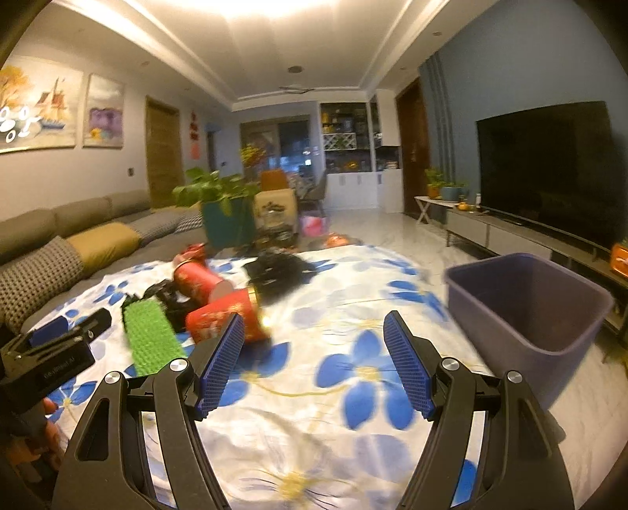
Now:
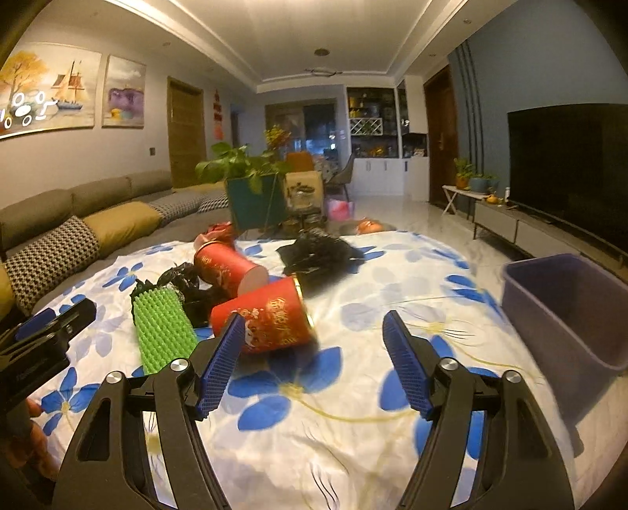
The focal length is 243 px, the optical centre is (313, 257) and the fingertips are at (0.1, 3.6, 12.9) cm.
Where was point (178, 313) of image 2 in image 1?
[161, 320]
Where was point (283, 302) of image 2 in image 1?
[240, 307]
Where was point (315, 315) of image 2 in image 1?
[272, 318]
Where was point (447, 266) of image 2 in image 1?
[393, 273]
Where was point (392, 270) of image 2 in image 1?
[339, 279]
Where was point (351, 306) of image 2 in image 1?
[302, 310]
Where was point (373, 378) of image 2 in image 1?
[311, 363]
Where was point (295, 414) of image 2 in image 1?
[252, 393]
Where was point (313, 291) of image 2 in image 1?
[271, 299]
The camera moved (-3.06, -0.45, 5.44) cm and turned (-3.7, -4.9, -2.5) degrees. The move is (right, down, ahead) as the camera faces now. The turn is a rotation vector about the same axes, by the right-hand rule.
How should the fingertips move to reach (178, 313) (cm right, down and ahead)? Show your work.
Match in image 1: (161, 320)
Lens distortion: too large to triangulate
Estimated depth: about 20.3 cm
Right of the camera: about -12.9 cm
Down from the camera: about 5.4 cm
Offset = (right, down, depth) - fingertips = (-12.9, 5.4, 20.3) - (0.1, 3.6, 12.9) = (-13.0, 1.8, 7.4) cm
Between the fingers? no
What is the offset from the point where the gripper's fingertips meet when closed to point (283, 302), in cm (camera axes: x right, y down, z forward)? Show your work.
Match in image 1: (240, 307)
Lens distortion: too large to triangulate
Estimated depth: about 18.7 cm
Right of the camera = (x - centre x) * depth / focal length = (283 - 313) * 18.7 / 243 = -2.3 cm
Down from the camera = (y - centre y) * depth / focal length = (302 - 257) * 18.7 / 243 = 3.5 cm
Offset = (right, down, depth) - fingertips = (-2.3, 3.5, 18.7) - (0.1, 3.6, 12.9) = (-2.4, -0.1, 5.8) cm
Between the fingers? no
